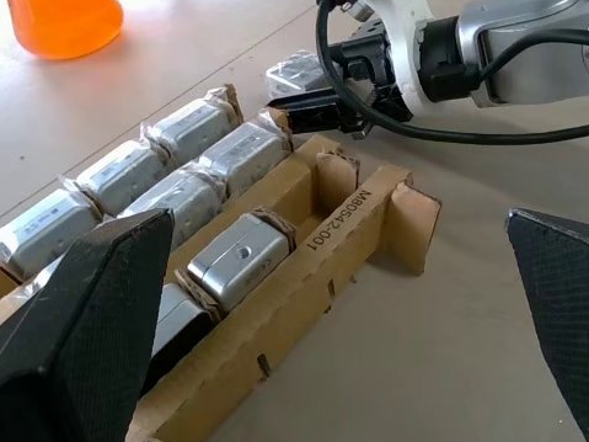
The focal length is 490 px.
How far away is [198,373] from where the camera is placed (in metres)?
0.181

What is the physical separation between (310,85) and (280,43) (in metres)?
0.123

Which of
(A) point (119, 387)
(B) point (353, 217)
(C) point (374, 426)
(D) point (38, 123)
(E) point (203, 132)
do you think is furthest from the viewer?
(D) point (38, 123)

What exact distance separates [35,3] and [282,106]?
25.5cm

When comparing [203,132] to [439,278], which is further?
[203,132]

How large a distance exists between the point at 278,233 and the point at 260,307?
33mm

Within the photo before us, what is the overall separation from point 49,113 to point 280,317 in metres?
0.284

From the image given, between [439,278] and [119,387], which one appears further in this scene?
[439,278]

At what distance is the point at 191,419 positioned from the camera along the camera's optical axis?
0.595 ft

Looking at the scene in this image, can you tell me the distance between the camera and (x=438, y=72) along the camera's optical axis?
9.91 inches

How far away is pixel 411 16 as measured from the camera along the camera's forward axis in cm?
24.9

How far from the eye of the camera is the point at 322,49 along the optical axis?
0.247 meters

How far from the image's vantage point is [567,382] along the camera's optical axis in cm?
8.2

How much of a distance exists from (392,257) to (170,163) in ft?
0.425

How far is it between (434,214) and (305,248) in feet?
0.197

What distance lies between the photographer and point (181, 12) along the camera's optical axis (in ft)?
1.546

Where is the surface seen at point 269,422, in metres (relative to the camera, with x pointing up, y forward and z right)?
(-0.082, 0.201, -0.010)

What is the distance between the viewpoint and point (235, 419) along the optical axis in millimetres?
203

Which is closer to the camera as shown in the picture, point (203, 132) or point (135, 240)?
point (135, 240)

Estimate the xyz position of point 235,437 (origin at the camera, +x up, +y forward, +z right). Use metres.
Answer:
(-0.087, 0.199, -0.024)

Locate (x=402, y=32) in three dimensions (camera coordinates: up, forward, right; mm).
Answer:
(99, 247, 57)

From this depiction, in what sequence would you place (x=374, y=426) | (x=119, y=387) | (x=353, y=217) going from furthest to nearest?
(x=353, y=217) > (x=374, y=426) > (x=119, y=387)

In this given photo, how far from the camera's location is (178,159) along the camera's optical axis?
268mm
